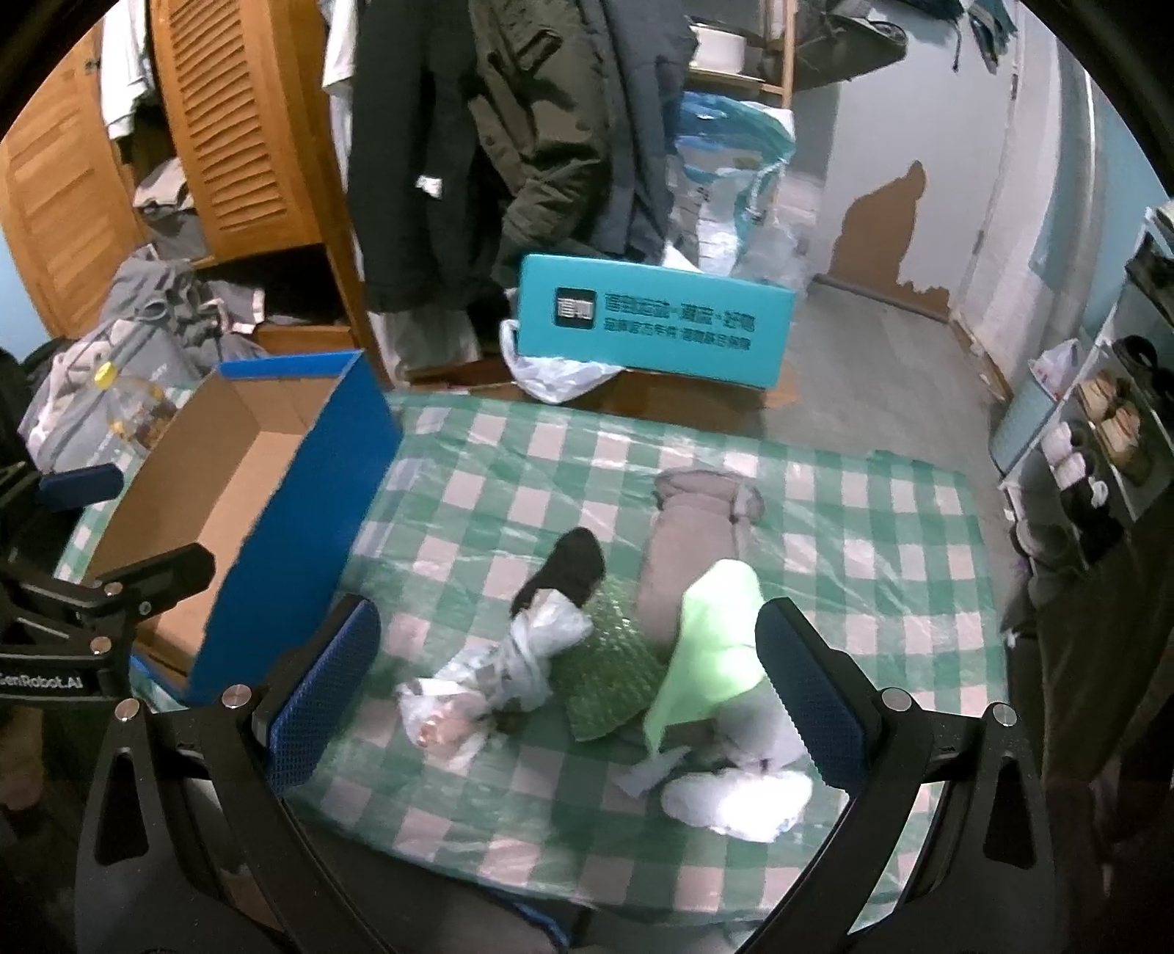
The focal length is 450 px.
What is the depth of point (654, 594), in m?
0.30
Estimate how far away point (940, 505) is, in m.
0.34
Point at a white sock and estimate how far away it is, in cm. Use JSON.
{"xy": [734, 804], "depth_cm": 20.1}
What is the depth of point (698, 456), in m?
0.40
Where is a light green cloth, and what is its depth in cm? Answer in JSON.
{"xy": [716, 646], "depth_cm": 27.1}
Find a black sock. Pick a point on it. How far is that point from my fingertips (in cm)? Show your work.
Where the fingertips would meet: pixel (572, 599), depth ≈ 12.9 cm
Black sock: pixel (573, 566), depth ≈ 29.5 cm
Forward = object depth - fingertip depth = 29.5 - 12.9 = 16.6 cm
Right of the fingertips ≈ 0.2 cm
Down from the fingertips ≈ 2.4 cm
Distance = √(forward² + right² + down²) = √(16.6² + 0.2² + 2.4²) = 16.8 cm
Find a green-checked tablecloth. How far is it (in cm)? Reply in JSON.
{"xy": [844, 514], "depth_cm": 36.1}
